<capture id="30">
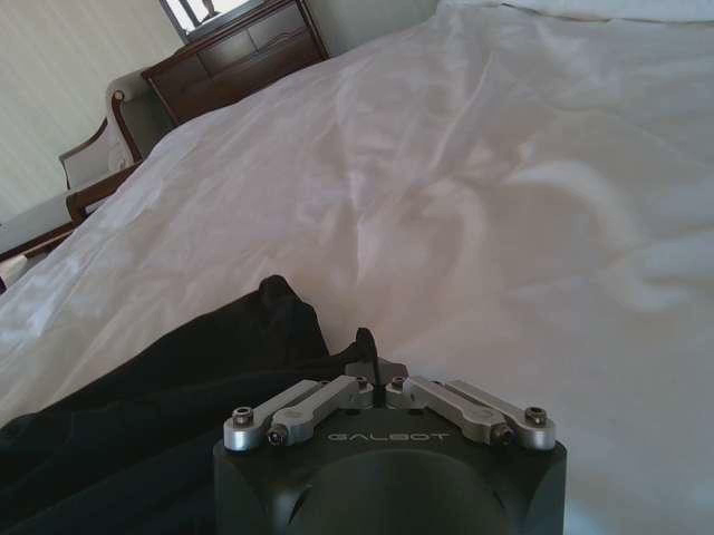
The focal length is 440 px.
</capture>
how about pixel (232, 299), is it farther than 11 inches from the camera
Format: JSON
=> {"result": true}
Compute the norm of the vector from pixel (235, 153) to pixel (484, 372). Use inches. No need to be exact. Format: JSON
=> {"result_in": 30}
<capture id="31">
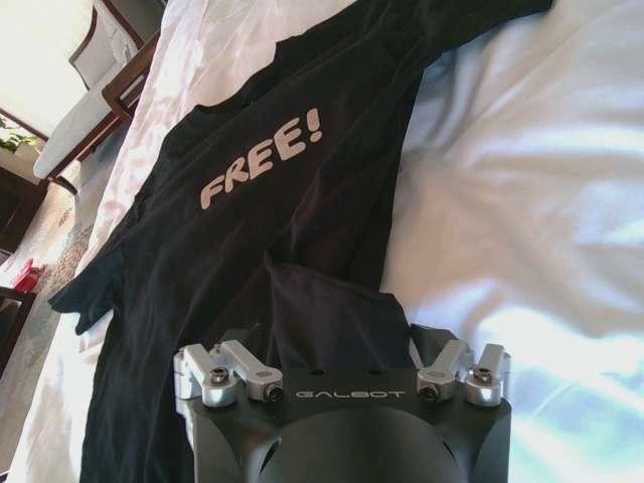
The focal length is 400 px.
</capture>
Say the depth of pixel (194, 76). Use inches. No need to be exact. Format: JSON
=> {"result_in": 29}
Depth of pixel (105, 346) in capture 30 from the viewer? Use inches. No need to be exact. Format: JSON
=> {"result_in": 17}
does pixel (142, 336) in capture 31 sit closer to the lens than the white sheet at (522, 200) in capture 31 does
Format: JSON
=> {"result": false}
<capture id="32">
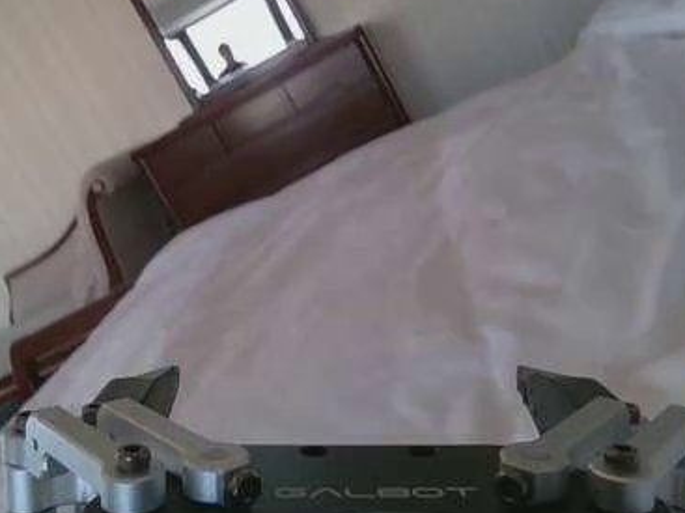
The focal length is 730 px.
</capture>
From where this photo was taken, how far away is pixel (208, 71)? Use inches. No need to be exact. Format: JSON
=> {"result_in": 137}
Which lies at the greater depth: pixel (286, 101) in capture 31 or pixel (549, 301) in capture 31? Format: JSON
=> {"result": "pixel (286, 101) in capture 31"}
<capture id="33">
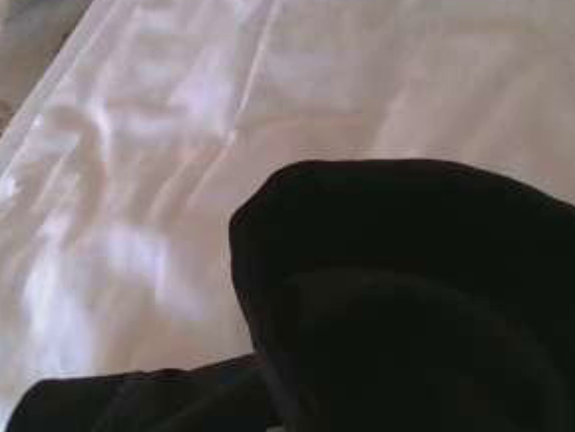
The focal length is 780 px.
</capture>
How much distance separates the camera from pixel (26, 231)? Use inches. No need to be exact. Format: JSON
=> {"result_in": 21}
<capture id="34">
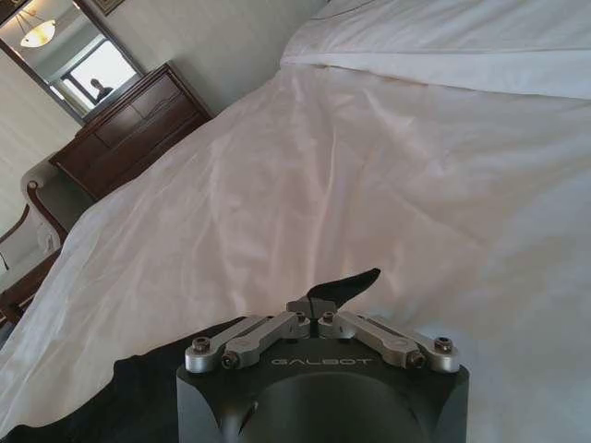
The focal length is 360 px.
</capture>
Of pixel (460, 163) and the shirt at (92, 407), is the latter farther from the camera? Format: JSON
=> {"result": true}
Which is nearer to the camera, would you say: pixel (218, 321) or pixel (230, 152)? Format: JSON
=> {"result": "pixel (218, 321)"}
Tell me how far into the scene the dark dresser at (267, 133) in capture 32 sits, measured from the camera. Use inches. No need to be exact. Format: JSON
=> {"result_in": 123}
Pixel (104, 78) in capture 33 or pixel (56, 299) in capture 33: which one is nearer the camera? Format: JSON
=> {"result": "pixel (56, 299) in capture 33"}
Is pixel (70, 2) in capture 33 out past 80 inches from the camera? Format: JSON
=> {"result": true}
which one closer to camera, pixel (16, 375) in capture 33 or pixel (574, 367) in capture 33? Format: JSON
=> {"result": "pixel (574, 367) in capture 33"}
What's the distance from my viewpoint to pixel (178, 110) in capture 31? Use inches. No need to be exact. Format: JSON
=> {"result_in": 28}
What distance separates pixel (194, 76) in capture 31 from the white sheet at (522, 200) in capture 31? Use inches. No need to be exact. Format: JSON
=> {"result_in": 27}
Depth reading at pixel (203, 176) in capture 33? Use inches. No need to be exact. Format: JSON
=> {"result_in": 18}
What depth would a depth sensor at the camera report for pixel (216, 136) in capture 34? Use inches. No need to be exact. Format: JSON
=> {"result_in": 44}
